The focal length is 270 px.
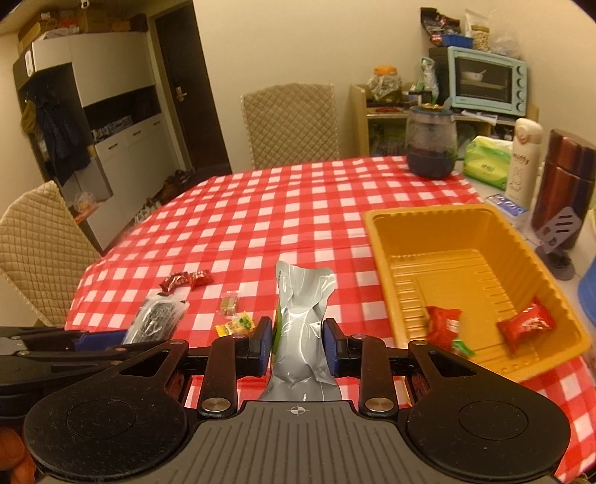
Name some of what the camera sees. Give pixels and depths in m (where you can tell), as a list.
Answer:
- white bottle [525, 162]: 0.379 m
- green tissue pack [486, 162]: 0.522 m
- dark glass jar [430, 143]
- maroon flask [562, 186]
- pale blue toaster oven [486, 80]: 0.868 m
- small clear-wrapped brown sweet [228, 303]

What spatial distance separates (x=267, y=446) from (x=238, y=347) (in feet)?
0.165

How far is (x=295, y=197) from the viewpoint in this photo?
0.585 metres

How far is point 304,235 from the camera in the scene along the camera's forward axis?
468 mm

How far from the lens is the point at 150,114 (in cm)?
250.2

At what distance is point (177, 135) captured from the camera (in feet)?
9.342

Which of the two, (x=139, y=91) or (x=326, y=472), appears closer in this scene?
(x=326, y=472)

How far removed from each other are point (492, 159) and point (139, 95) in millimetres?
3171

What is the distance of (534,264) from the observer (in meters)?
0.248

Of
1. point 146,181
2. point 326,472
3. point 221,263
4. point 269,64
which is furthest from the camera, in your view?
point 146,181

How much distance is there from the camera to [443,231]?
368mm

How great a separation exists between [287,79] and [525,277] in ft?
4.572

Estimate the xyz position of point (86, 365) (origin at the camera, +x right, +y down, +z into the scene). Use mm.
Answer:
(-99, 51, 97)

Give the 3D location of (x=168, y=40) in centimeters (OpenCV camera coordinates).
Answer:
(-145.4, -247.2, 219.9)

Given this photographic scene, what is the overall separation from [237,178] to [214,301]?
45.6cm

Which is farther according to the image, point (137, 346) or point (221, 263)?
point (221, 263)

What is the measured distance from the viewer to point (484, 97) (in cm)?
91.4

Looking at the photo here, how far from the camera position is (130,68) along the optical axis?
6.445 feet
